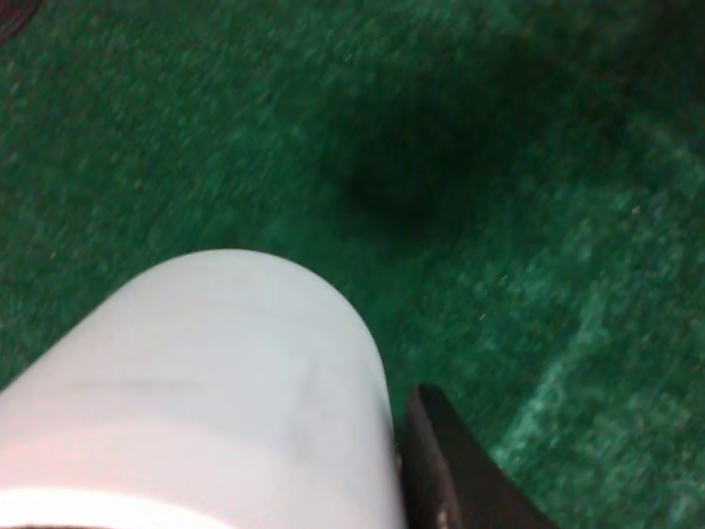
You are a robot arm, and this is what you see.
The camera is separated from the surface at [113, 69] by 25.4 cm.
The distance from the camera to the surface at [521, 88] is 24.0 cm.
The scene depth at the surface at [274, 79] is 24.9 cm.
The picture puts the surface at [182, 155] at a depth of 25.3 cm.
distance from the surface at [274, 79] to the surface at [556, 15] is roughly 10.1 cm
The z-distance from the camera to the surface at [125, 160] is 25.5 cm.
